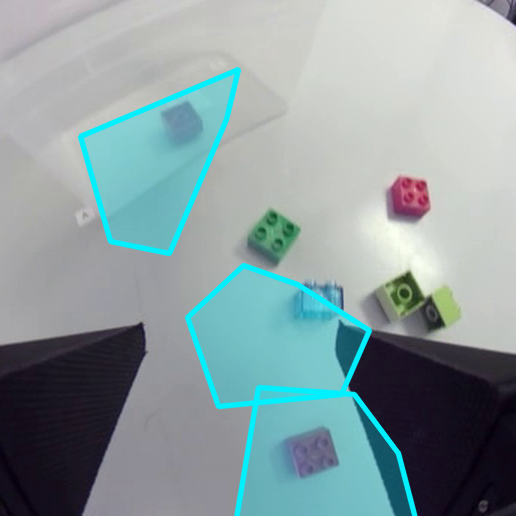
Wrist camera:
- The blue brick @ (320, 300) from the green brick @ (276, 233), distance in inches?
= 2.6
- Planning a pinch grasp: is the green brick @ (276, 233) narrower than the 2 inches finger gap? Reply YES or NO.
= YES
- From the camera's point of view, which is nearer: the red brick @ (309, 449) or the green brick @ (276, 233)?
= red brick
